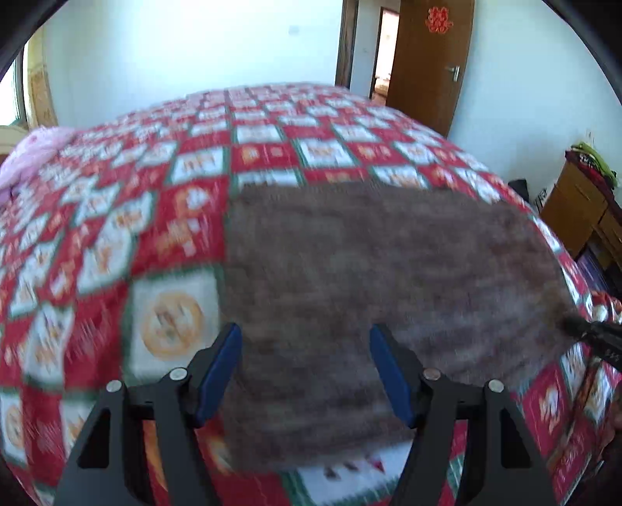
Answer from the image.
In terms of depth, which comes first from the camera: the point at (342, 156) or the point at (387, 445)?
the point at (387, 445)
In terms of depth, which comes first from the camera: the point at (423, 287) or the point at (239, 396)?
the point at (239, 396)
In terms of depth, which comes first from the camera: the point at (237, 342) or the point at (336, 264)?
the point at (237, 342)
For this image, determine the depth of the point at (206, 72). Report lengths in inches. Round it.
53 inches
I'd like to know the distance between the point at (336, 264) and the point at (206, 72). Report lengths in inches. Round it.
83 inches
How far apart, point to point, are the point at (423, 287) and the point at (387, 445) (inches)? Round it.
5 inches
